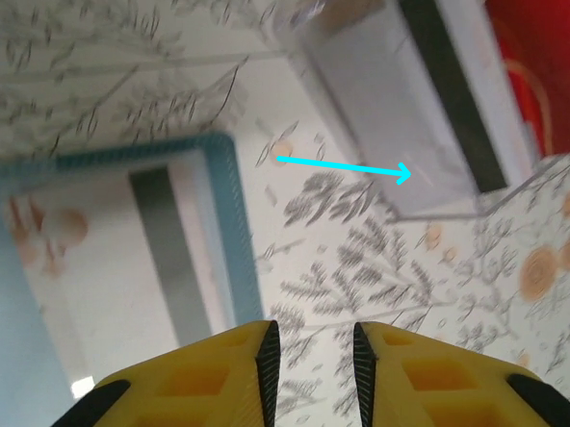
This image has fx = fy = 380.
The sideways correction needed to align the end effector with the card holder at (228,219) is 0.034 meters left.
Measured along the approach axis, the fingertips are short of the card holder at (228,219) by 0.057 meters.
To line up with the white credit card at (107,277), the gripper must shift left.
